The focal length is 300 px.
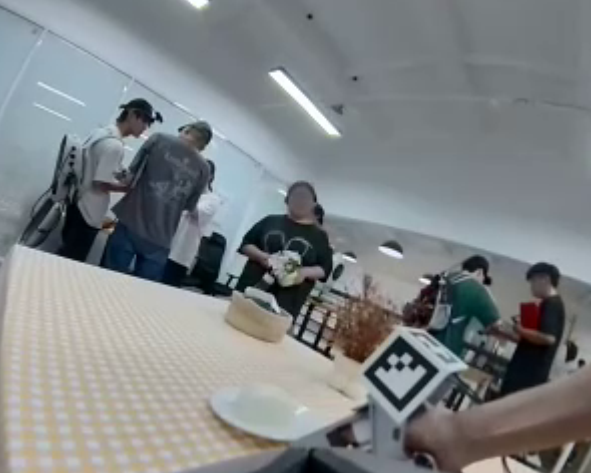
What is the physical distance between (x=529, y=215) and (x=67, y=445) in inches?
160.72

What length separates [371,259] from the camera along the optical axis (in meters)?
6.027

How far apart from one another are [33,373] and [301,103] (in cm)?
361.0

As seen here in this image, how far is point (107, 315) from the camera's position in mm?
484

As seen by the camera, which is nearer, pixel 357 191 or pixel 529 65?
pixel 529 65

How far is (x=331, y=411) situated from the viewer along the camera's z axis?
1.520 ft

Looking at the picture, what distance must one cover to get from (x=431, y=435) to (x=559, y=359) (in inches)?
133.00

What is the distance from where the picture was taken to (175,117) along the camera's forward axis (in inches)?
137.46

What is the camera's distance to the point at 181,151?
1.743m

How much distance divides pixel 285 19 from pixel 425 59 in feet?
5.095

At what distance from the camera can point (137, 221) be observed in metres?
1.651

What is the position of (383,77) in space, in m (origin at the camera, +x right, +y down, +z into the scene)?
(1.069, -2.014, 3.605)

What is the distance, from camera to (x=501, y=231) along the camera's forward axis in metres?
3.158

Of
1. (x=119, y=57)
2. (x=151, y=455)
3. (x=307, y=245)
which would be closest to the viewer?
(x=151, y=455)

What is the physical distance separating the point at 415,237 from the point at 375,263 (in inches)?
81.11

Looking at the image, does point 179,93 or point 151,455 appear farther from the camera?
point 179,93

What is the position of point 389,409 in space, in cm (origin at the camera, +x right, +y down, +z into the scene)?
(8.1, 14.5, 22.1)

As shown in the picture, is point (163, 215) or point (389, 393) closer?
point (389, 393)

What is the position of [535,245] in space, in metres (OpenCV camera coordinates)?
(2.678, -0.007, 2.875)

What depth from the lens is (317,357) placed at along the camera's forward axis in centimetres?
81.9

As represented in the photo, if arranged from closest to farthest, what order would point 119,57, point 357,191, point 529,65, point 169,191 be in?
point 169,191
point 529,65
point 119,57
point 357,191

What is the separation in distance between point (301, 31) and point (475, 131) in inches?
96.30

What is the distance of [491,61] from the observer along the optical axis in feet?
8.590
